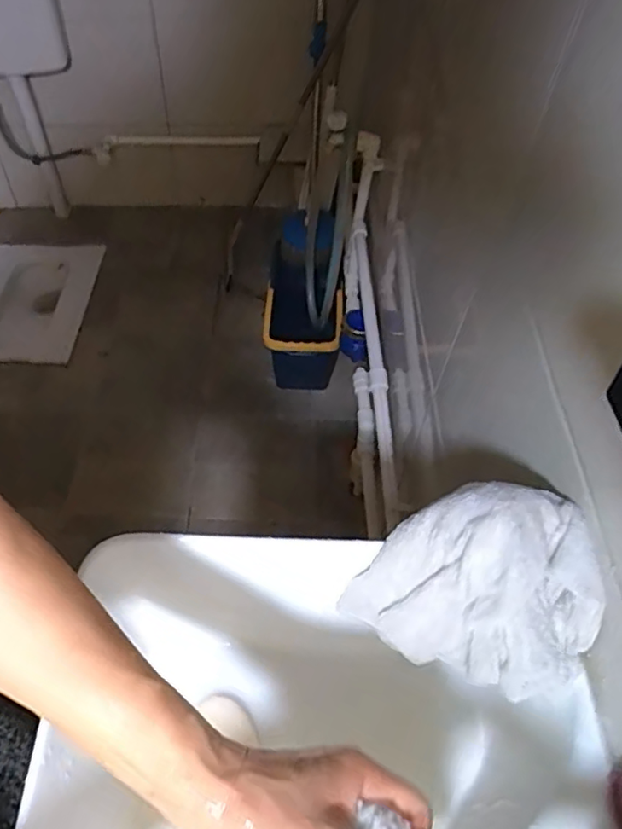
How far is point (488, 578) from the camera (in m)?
0.41
